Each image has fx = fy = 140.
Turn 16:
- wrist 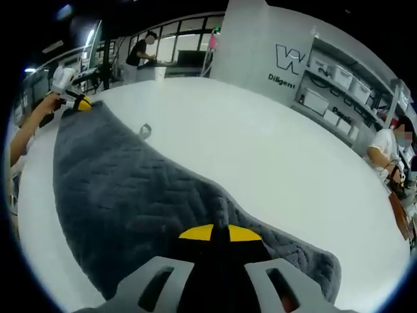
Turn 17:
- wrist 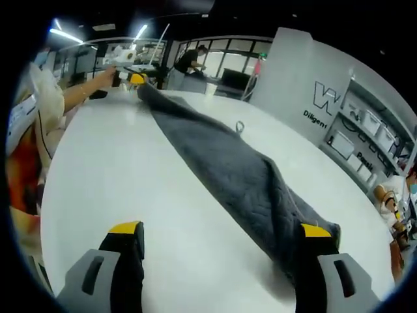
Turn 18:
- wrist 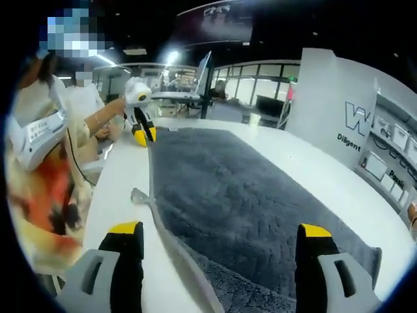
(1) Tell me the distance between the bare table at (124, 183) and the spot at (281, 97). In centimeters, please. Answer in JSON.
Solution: {"result_cm": 404.8}
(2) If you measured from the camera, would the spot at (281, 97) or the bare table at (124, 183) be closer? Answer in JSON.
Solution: {"result": "bare table at (124, 183)"}
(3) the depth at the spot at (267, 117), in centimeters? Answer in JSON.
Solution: {"result_cm": 260.8}
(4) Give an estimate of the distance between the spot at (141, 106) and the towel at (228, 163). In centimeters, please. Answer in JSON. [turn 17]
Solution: {"result_cm": 36.5}
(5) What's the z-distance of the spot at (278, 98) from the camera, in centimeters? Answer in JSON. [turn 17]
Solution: {"result_cm": 226.8}
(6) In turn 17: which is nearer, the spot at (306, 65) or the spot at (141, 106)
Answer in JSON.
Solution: {"result": "spot at (141, 106)"}
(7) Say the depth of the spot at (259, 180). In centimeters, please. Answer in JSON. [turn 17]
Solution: {"result_cm": 24.0}
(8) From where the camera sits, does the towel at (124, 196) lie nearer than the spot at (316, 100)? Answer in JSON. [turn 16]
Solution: {"result": true}
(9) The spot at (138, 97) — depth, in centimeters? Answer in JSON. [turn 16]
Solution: {"result_cm": 38.4}
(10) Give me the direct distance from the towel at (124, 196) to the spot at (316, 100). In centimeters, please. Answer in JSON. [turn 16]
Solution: {"result_cm": 225.1}
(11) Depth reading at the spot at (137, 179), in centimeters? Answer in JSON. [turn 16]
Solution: {"result_cm": 15.3}
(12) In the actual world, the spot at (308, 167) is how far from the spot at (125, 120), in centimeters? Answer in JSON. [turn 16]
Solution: {"result_cm": 41.9}
